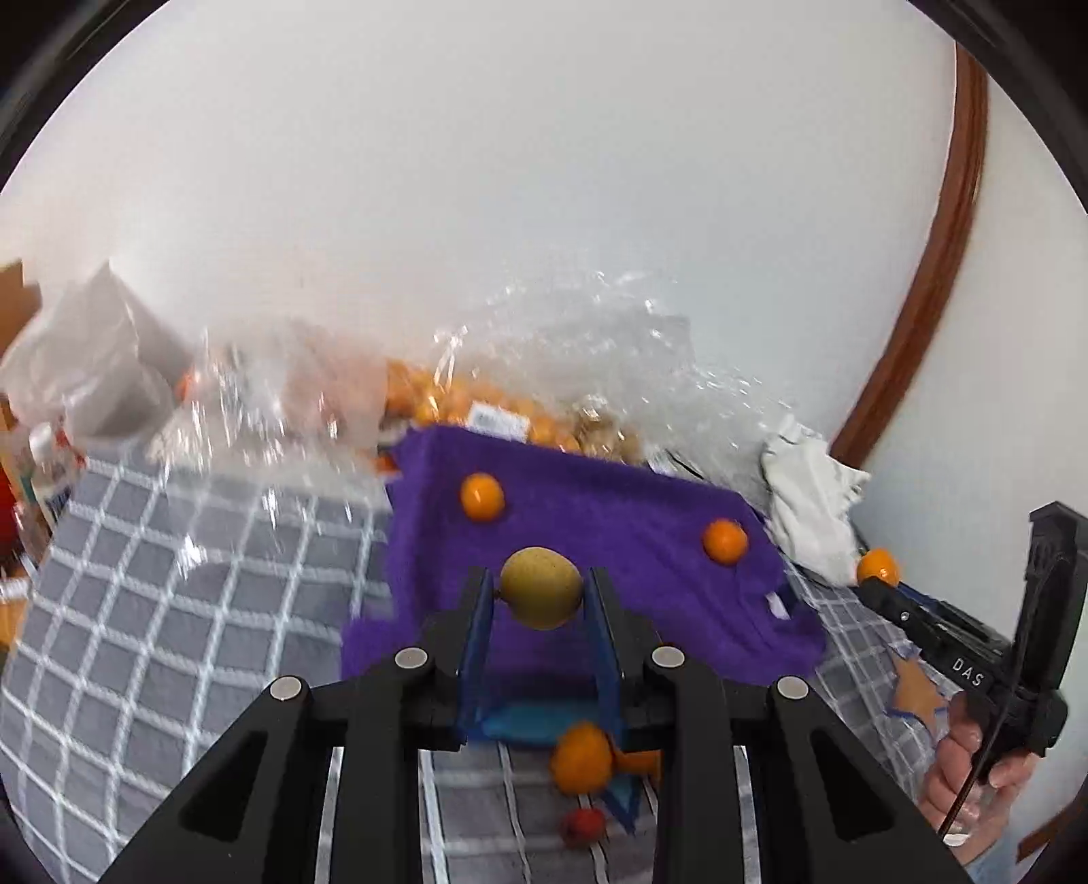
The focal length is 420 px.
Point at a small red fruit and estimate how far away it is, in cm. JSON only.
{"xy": [583, 825], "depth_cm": 15.0}
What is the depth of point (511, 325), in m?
0.400
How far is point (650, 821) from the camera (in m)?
0.168
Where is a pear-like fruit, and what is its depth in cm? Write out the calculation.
Pixel: (541, 587)
Endpoints: (520, 622), (559, 554)
Span in pixels = √((559 − 520)² + (622 − 554)²) = 78 px
Physical span ≈ 2.4 cm
Depth = focal length × physical span / span in pixels = 420 × 2.4 / 78 = 12.9 cm
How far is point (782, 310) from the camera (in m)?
0.480
